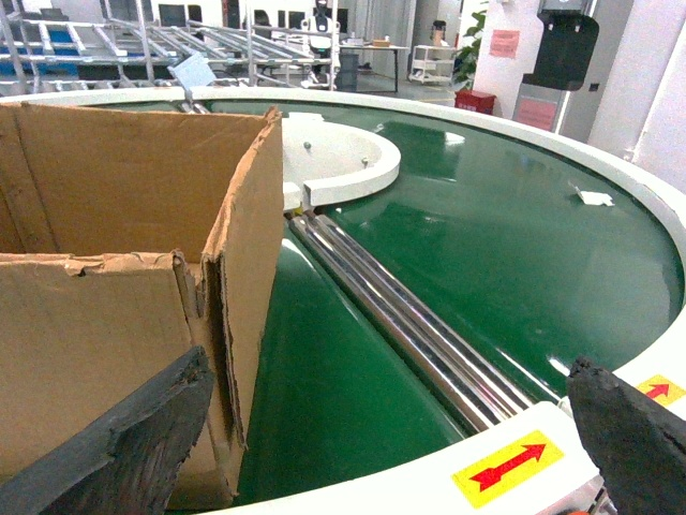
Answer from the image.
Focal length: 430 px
1. I need to know which is nearer the camera, the box at (118, 322) or the spot at (278, 323).
the box at (118, 322)
2. Which is nearer to the camera, would you say: the spot at (177, 276) or the spot at (383, 421)?
the spot at (177, 276)
3. what is distance of the spot at (102, 398) to the camera
216 mm
4. how far behind the spot at (200, 281), depth-wise, is the spot at (58, 232)?
316 mm
